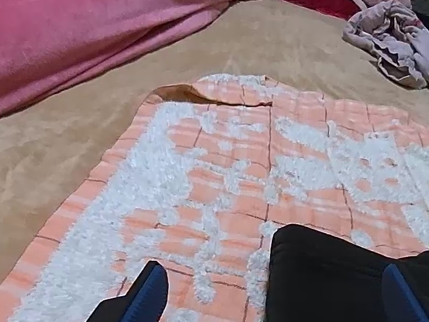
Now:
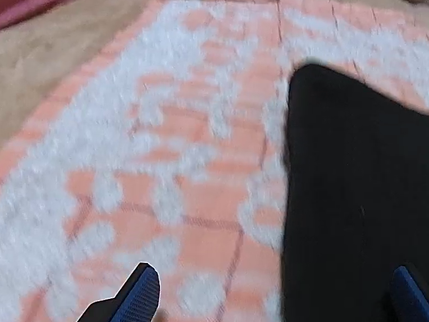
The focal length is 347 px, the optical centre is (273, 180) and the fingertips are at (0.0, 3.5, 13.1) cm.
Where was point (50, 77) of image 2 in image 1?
[39, 202]
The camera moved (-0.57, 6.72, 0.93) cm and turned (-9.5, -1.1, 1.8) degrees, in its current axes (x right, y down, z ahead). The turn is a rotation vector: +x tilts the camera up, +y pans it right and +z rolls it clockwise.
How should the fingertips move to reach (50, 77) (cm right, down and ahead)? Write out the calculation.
Match in image 1: (39, 202)
Lens distortion: too large to triangulate
Estimated depth ≈ 22.2 cm
Right of the camera ≈ -17.4 cm
Down from the camera ≈ -8.1 cm
From the fingertips = (right, down, depth) - fingertips = (-17.4, -8.1, 22.2) - (0.0, 3.5, 13.1) = (-17.4, -11.6, 9.1) cm
Between the fingers? no
